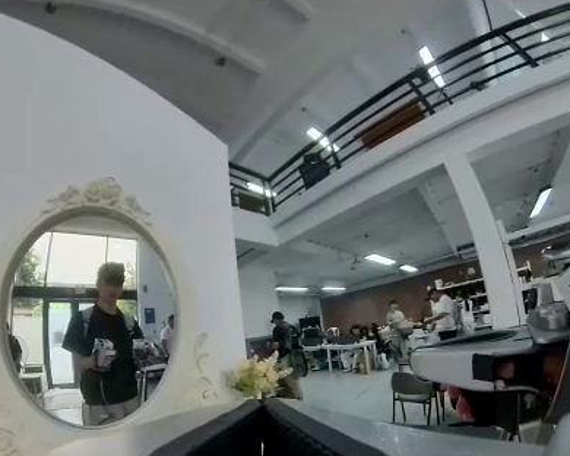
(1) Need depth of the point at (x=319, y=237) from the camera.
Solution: Roughly 12.5ft.
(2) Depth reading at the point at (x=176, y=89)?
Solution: Close to 12.5ft.
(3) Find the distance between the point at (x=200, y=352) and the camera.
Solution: Its depth is about 1.7ft.
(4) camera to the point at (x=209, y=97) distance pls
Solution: The depth is 13.5ft.
